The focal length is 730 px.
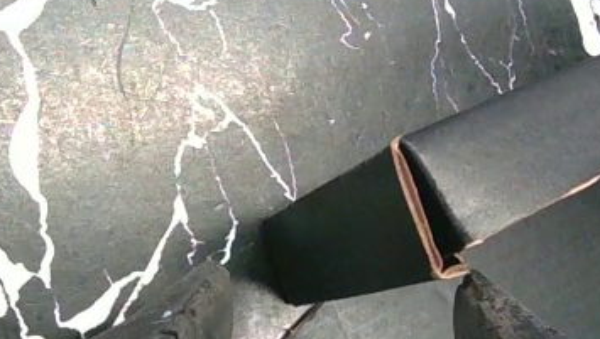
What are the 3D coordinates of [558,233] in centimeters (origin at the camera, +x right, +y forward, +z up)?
(8.9, 24.4, -2.2)

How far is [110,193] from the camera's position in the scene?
0.612ft

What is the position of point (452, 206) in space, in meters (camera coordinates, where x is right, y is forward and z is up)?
(0.028, 0.132, -0.007)

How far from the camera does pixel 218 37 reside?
0.203m

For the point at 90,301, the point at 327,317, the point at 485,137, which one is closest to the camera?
the point at 485,137

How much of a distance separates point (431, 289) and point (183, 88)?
0.311 feet

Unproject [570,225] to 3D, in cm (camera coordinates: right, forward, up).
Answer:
(9.4, 24.6, -1.9)

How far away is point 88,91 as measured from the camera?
18.8 centimetres

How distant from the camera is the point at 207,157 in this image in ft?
0.649

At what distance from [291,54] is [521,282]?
0.346 ft

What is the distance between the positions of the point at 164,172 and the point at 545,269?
0.428 feet

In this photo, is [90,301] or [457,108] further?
[457,108]

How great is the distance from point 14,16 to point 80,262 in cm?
6.2

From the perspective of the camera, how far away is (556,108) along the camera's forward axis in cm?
14.5

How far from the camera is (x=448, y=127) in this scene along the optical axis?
138mm

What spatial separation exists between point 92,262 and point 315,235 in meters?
0.056

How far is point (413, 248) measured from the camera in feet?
0.445

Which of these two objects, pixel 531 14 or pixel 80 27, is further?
pixel 531 14

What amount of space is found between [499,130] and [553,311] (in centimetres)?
12.3

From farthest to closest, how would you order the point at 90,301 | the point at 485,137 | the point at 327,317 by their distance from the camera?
the point at 327,317
the point at 90,301
the point at 485,137

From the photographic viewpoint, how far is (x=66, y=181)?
0.600 ft

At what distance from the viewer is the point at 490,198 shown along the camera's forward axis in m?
0.134
